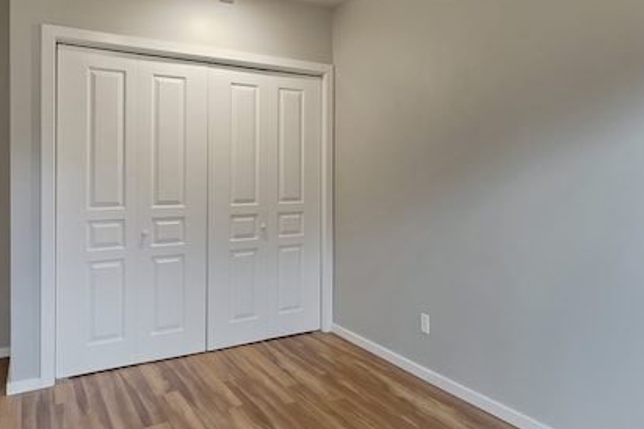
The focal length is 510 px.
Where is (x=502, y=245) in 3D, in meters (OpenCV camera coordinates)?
(0.98, 0.16, 2.69)

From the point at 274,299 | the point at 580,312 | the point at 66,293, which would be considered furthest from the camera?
the point at 274,299

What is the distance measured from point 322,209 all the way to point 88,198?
5.62 feet

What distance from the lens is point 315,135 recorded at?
4128 millimetres

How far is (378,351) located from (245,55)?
2.37m

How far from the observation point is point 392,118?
348cm

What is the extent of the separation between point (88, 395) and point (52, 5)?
235cm

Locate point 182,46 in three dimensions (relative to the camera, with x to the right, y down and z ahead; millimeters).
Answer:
(-958, -1169, 3474)

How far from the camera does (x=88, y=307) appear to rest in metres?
3.41

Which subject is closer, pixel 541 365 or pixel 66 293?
pixel 541 365

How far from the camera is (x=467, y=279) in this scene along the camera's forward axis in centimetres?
293

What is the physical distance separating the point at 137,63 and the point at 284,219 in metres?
1.57

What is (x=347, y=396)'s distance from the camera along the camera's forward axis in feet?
10.0

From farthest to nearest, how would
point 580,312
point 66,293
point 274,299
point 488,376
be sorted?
point 274,299 > point 66,293 > point 488,376 > point 580,312

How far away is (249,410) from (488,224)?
1.66 m

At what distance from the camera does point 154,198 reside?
3.55 meters

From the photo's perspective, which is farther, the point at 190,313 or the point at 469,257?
the point at 190,313

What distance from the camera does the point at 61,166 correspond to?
3.23 m

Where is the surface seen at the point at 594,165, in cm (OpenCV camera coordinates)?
(123, -22, 220)

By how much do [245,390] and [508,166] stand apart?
2.02 meters

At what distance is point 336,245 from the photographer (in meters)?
4.20

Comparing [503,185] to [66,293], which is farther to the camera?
[66,293]

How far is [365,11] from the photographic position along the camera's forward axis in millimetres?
3682
